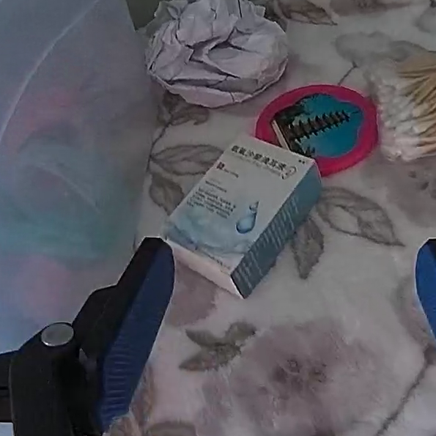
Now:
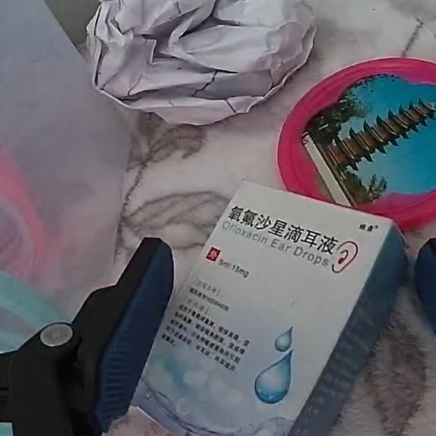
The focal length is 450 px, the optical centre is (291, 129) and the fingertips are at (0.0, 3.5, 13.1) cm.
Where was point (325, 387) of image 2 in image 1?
[271, 231]
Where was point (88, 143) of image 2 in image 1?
[131, 107]
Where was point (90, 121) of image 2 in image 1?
[134, 93]
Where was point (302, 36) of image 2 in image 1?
[280, 62]
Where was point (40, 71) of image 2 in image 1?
[113, 55]
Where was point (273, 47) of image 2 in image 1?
[263, 67]
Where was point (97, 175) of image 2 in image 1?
[135, 127]
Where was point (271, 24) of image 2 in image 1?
[263, 53]
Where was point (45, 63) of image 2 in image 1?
[118, 51]
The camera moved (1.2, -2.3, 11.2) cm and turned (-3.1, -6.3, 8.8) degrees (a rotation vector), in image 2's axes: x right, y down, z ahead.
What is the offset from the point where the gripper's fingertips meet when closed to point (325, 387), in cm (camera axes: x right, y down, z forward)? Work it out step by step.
Match in image 1: (271, 231)
Lens distortion: too large to triangulate
Depth: about 8.9 cm
Right of the camera: about 0.8 cm
Down from the camera: about 5.8 cm
Offset = (right, down, depth) - fingertips = (0.8, 5.8, 8.9) - (0.0, 3.5, 13.1) = (0.8, 2.3, -4.2) cm
Between the fingers? maybe
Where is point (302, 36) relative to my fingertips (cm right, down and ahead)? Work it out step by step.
Match in image 1: (280, 62)
Lens distortion: small
With the camera's turn undone = (280, 62) rotated by (3.1, 6.3, -8.8) degrees = (317, 35)
Shift in x = 317 - 302 = 15 px
Pixels from centre = 317 - 291 = 26 px
Depth = (focal length * move right - pixels from centre * move ahead) / shift = (450 * 1.2 - 26 * 11.2) / 15 = (540 - 291.2) / 15 = 248.8 / 15 = 16.6 cm
Right of the camera = (x - centre x) * depth / focal length = (302 - 291) * 16.6 / 450 = 0.4 cm
Down from the camera = (y - centre y) * depth / focal length = (36 - 129) * 16.6 / 450 = -3.4 cm
Offset = (right, down, depth) - fingertips = (0.4, -3.4, 16.6) - (0.0, 3.5, 13.1) = (0.4, -6.9, 3.5) cm
Between the fingers? no
